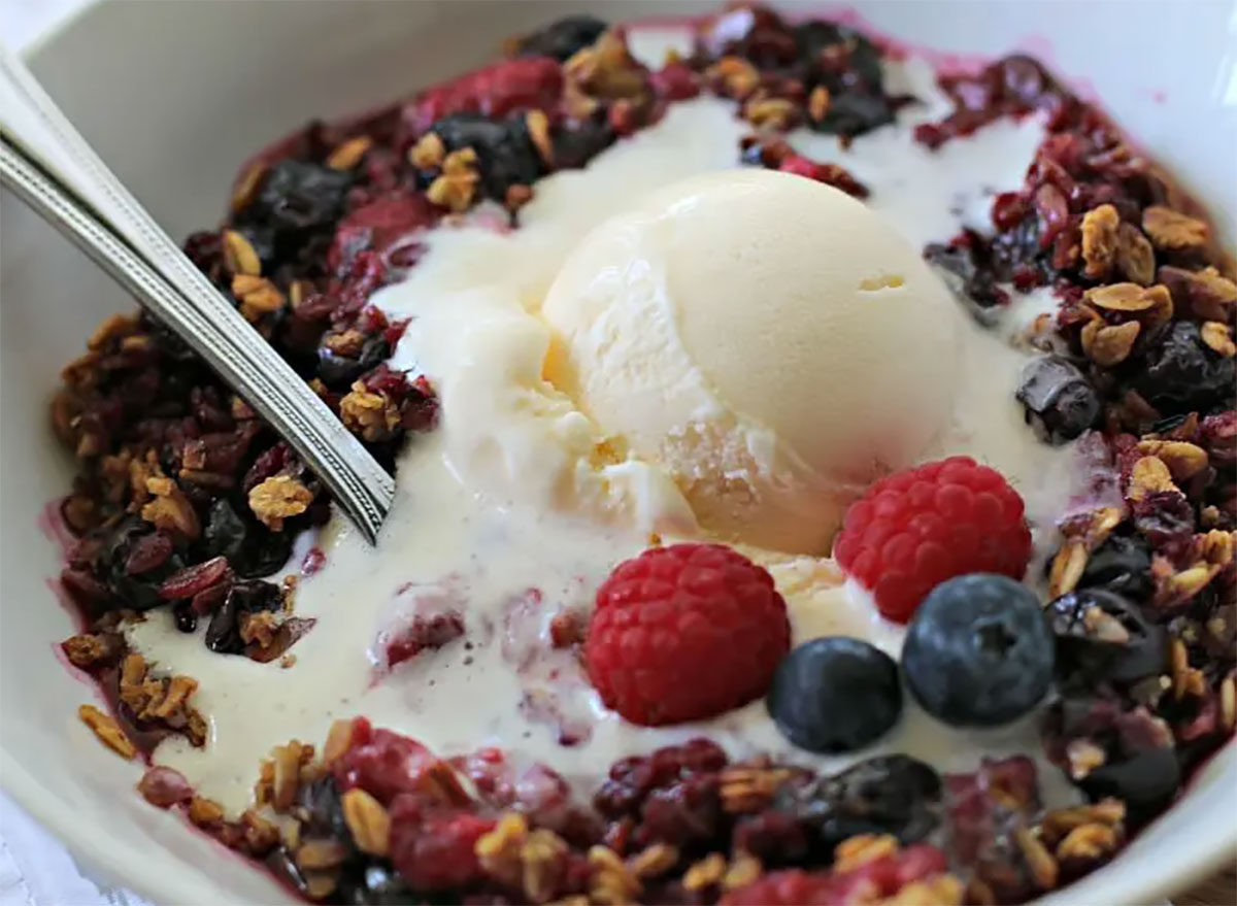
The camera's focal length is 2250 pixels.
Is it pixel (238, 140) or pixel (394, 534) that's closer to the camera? pixel (394, 534)
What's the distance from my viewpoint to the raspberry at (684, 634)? 0.227 m
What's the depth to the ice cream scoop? 0.254 m
